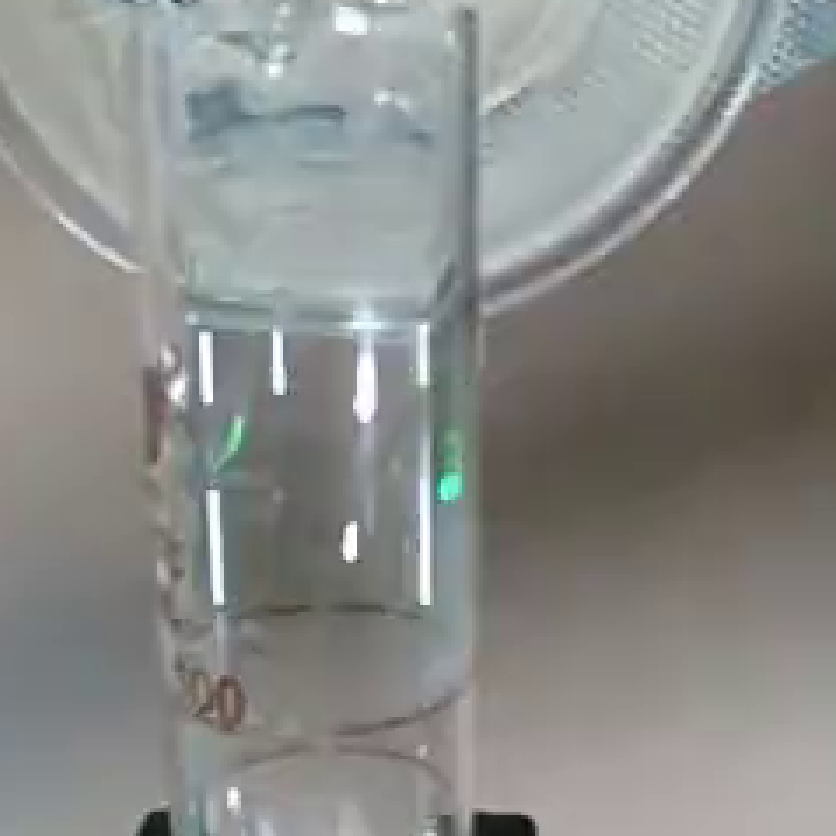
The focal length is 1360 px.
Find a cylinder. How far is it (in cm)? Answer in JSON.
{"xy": [313, 162], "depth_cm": 12.3}
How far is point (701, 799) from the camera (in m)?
0.462
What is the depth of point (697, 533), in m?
0.429
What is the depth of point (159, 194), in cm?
12.2
